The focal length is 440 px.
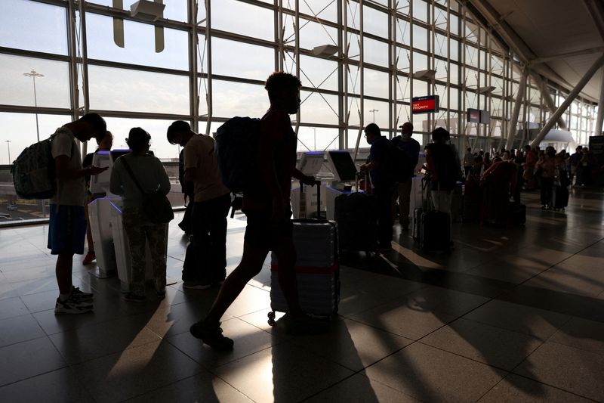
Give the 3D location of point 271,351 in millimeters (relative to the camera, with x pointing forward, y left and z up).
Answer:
(2355, 165, -808)

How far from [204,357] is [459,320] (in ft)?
5.21

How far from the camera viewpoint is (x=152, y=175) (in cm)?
328

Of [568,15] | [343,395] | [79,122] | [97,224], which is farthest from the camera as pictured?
[568,15]

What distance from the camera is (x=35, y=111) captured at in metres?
7.69

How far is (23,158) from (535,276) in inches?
161

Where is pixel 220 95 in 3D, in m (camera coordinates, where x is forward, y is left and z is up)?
(10.23, 1.90, 2.47)

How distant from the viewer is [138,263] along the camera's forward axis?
10.8 feet

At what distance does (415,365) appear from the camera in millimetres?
2174

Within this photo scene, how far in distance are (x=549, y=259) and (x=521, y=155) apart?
25.6ft

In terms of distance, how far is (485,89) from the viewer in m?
21.0

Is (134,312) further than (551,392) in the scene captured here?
Yes

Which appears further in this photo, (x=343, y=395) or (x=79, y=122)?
(x=79, y=122)

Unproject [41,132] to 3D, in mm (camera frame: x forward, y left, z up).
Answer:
(7875, 4693, 1236)

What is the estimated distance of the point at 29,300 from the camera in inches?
132

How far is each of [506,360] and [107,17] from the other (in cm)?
900

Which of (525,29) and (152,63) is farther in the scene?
(525,29)

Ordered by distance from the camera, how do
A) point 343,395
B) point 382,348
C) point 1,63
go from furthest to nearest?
point 1,63
point 382,348
point 343,395

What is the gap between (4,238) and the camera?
20.6ft

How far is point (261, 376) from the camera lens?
2.08 m

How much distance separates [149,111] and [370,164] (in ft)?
19.2

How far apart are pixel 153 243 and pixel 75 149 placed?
0.87 m

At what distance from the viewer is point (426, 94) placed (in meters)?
17.3
